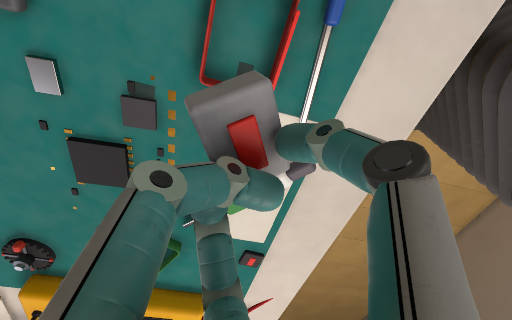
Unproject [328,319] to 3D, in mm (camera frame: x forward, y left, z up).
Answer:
(2504, -708, -1558)

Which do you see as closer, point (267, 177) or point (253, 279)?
point (267, 177)

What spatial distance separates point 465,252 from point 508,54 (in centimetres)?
178.7

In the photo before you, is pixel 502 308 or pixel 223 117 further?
pixel 502 308

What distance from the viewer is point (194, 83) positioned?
0.38 metres

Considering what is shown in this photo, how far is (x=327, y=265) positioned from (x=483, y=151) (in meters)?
1.62

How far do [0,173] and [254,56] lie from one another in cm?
49.9

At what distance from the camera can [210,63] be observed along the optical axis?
36.2 centimetres

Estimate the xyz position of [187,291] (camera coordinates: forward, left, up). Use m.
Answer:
(0.709, 0.190, -0.364)

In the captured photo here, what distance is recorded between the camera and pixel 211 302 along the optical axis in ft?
0.37

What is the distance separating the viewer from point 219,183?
0.318 feet

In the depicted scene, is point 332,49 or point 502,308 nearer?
point 332,49

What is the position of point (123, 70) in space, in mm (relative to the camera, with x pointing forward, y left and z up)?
(364, 188, 127)

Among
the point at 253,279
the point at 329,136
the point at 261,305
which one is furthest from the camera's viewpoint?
the point at 261,305

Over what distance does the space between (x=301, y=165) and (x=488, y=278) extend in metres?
1.90

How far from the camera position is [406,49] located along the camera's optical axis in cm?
36.4

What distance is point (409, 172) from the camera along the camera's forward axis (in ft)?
0.23

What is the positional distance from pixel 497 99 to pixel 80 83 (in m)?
0.70

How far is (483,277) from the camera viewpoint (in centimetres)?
158.0

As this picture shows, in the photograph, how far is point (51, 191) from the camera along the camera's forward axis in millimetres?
489

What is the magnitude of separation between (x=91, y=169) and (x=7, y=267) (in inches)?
17.23

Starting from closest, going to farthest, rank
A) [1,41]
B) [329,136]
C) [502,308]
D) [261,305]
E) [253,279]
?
[329,136] < [1,41] < [253,279] < [261,305] < [502,308]

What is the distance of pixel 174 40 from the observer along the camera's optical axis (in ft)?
1.13
